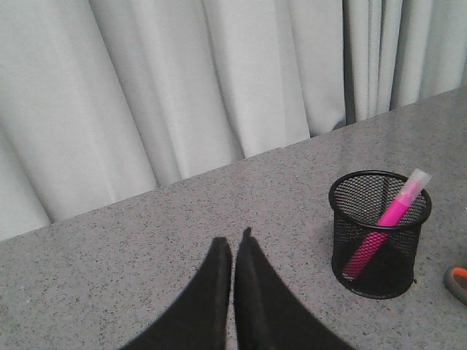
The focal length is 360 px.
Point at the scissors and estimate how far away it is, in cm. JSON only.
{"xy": [456, 279], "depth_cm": 35.5}
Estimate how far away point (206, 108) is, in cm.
54.2
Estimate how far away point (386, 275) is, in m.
0.346
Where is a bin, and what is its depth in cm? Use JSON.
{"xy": [348, 245], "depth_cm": 34.1}
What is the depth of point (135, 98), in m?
0.511
